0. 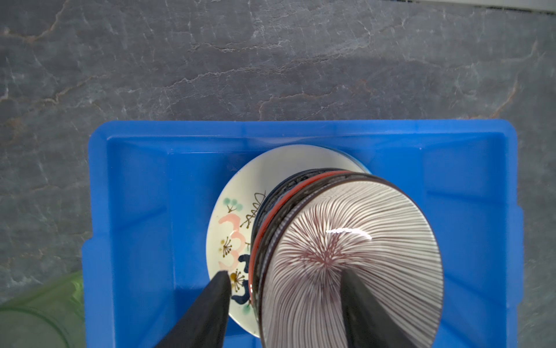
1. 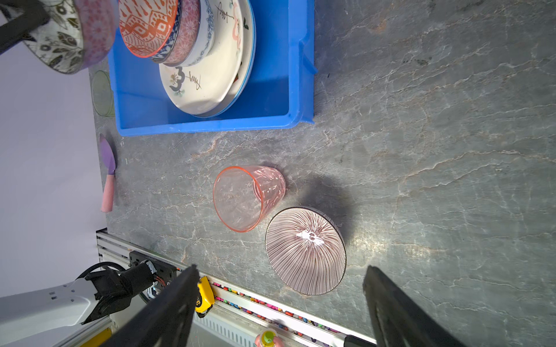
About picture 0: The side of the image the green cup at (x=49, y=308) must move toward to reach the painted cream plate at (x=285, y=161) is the right.
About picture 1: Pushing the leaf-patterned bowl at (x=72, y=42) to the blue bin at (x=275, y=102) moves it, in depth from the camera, farther
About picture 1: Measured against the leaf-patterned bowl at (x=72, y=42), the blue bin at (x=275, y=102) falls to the right in the image.
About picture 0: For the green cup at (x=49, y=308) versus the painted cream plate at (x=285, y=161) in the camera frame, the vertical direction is down.
